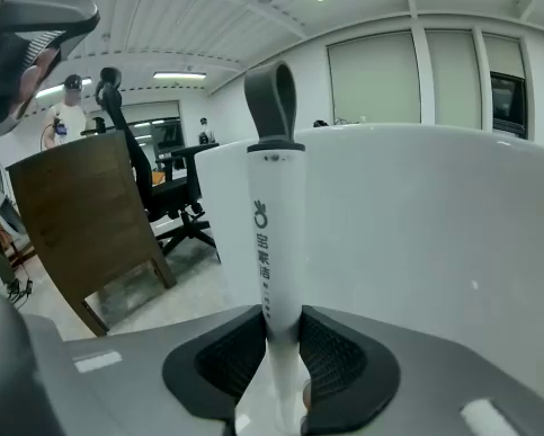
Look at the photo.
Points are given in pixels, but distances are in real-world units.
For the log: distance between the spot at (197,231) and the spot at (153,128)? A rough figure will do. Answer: around 4.73 m
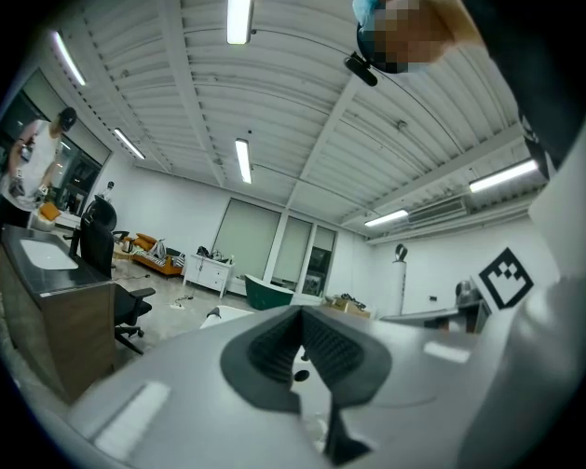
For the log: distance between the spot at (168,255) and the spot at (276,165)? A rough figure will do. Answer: around 3.24 m
